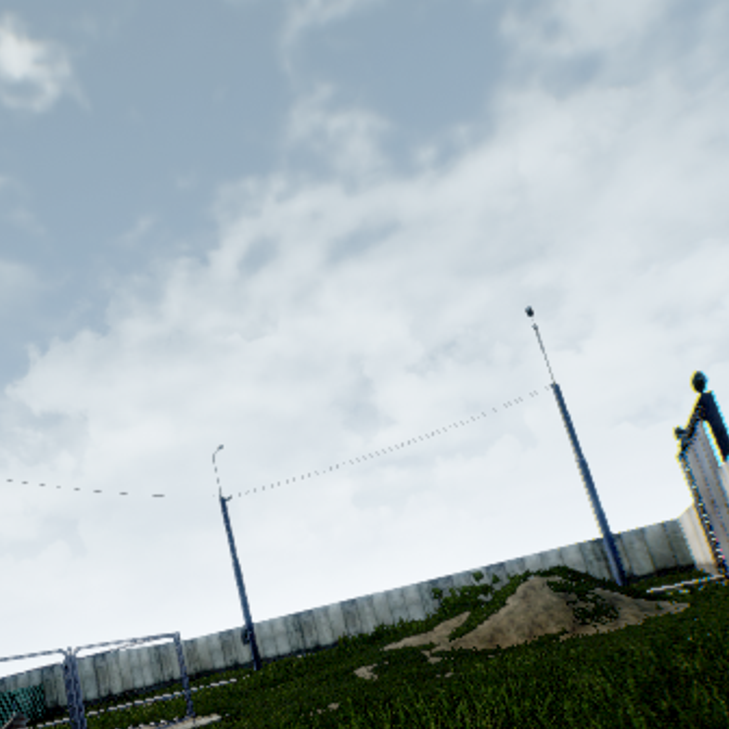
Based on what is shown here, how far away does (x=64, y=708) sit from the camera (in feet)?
137

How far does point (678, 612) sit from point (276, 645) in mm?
39834

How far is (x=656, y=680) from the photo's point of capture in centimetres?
644

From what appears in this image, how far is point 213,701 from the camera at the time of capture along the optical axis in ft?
56.2

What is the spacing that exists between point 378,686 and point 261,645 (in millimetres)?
41650

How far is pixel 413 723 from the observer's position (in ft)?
23.4

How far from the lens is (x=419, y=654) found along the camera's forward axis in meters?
17.3

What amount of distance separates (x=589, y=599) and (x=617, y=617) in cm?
91

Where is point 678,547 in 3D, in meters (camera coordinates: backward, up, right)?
(-44.42, -11.66, 18.76)

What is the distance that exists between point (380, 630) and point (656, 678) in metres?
15.2

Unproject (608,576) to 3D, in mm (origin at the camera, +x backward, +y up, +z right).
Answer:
(-45132, -13805, 15156)

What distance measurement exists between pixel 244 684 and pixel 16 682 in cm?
3444

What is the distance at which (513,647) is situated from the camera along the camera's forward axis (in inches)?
688

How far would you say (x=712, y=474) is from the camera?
83.6 feet

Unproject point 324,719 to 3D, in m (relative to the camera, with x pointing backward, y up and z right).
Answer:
(-10.21, -5.63, -0.63)

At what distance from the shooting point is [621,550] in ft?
149

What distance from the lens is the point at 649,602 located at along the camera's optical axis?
18797mm
